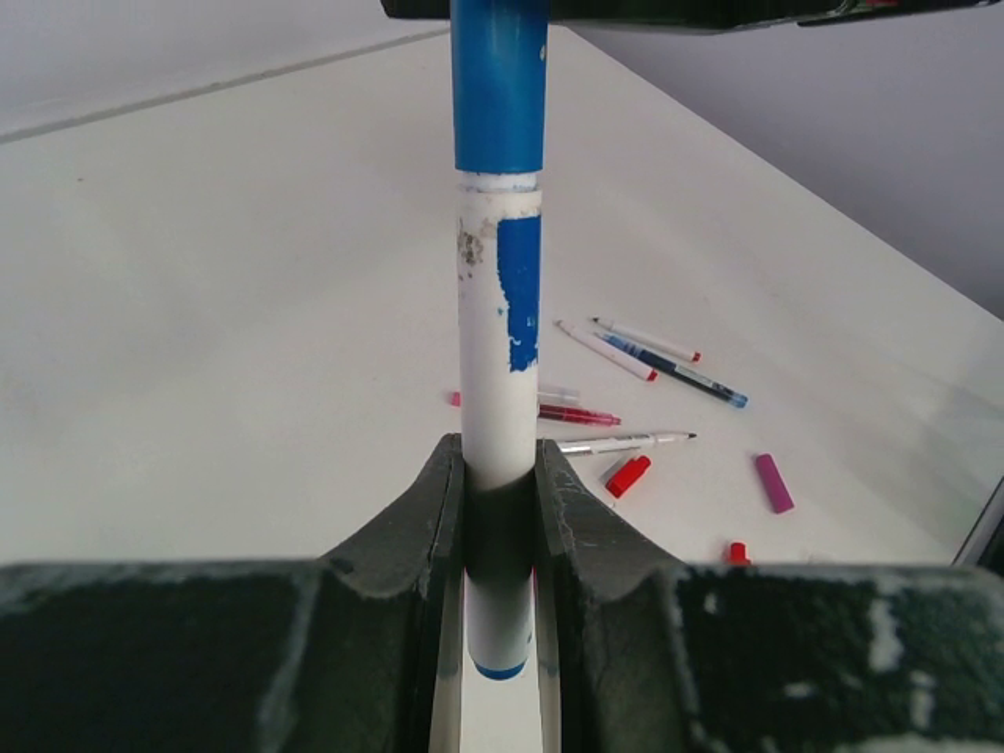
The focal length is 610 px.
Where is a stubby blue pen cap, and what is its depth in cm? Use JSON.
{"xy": [499, 35], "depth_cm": 8.7}
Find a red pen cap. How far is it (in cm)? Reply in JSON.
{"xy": [636, 466], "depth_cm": 39.8}
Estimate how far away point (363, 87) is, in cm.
61.4
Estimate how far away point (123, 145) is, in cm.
50.5
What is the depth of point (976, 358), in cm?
53.0
